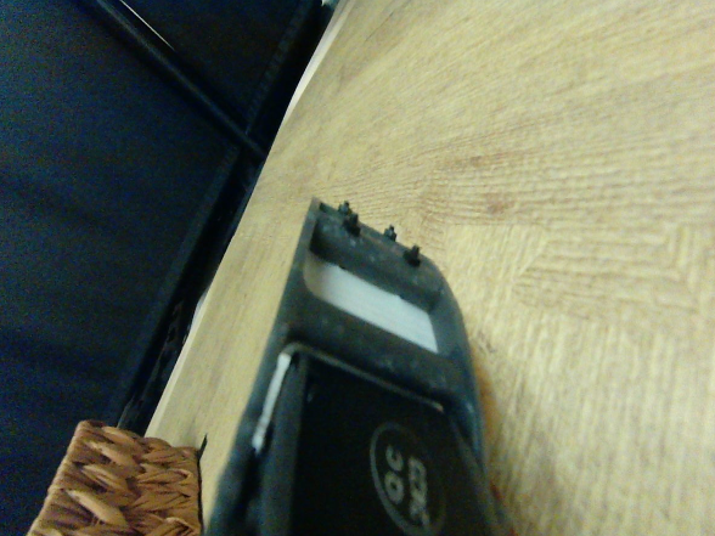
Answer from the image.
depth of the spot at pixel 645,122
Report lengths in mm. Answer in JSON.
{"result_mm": 88}
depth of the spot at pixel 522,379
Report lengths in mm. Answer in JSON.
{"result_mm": 86}
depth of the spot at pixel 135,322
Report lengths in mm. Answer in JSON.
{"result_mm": 597}
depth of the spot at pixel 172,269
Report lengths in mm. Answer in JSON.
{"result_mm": 633}
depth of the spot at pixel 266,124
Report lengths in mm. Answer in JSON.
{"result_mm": 702}
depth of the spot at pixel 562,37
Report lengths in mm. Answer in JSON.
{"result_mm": 124}
